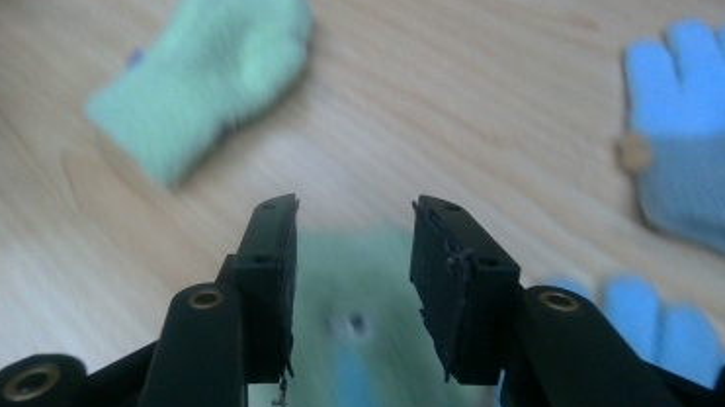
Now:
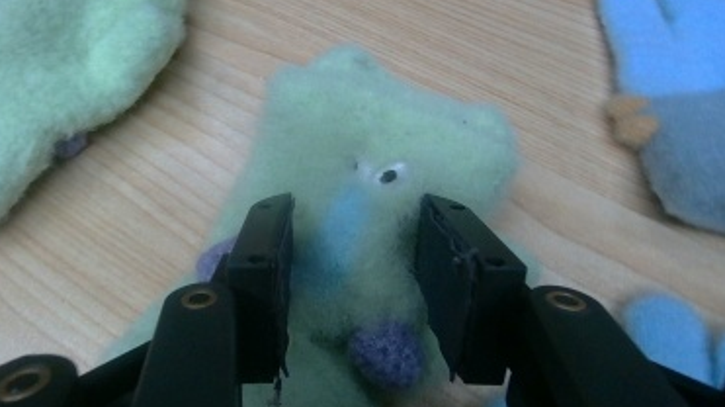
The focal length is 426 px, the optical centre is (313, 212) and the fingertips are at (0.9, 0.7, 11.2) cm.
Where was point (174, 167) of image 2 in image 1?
[296, 154]
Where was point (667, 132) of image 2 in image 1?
[658, 163]
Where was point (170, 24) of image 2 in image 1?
[300, 48]
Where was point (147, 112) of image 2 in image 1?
[280, 113]
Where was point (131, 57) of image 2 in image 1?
[273, 71]
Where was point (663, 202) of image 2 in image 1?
[646, 214]
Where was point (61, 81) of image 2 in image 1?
[228, 85]
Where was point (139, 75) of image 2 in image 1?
[279, 85]
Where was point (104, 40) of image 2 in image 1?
[256, 58]
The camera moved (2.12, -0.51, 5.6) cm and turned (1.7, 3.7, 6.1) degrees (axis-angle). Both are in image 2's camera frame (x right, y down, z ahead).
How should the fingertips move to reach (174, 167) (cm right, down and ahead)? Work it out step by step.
Match in image 1: (296, 154)
Lens distortion: small
Without the rotation = (296, 154) rotated by (-1.7, -3.7, -6.1) degrees = (263, 170)
Shift in x = 263 - 174 = 89 px
Pixels from centre = 263 - 313 = -50 px
Depth = (focal length × move right - pixels from centre × move ahead) / shift = (426 × 2.12 - (-50) × 5.6) / 89 = (903.12 - (-280)) / 89 = 1183.12 / 89 = 13.3 cm
Right of the camera = (x - centre x) × depth / focal length = (174 - 313) × 13.3 / 426 = -4.3 cm
Down from the camera = (y - centre y) × depth / focal length = (167 - 212) × 13.3 / 426 = -1.4 cm
From the fingertips = (right, down, depth) - fingertips = (-4.3, -1.4, 13.3) - (0.9, 0.7, 11.2) = (-5.2, -2.1, 2.1) cm
Would the fingertips close on that exact spot? no
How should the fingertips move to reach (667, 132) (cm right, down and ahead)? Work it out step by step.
Match in image 1: (658, 163)
Lens distortion: small
Without the rotation = (658, 163) rotated by (-1.7, -3.7, -6.1) degrees = (607, 145)
Shift in x = 607 - 667 = -60 px
Pixels from centre = 607 - 313 = 294 px
Depth = (focal length × move right - pixels from centre × move ahead) / shift = (426 × 2.12 - 294 × 5.6) / (-60) = (903.12 - 1646.4) / (-60) = -743.28 / (-60) = 12.4 cm
Right of the camera = (x - centre x) × depth / focal length = (667 - 313) × 12.4 / 426 = 10.3 cm
Down from the camera = (y - centre y) × depth / focal length = (132 - 212) × 12.4 / 426 = -2.3 cm
From the fingertips = (right, down, depth) - fingertips = (10.3, -2.3, 12.4) - (0.9, 0.7, 11.2) = (9.4, -3.0, 1.2) cm
Would the fingertips close on that exact spot? no
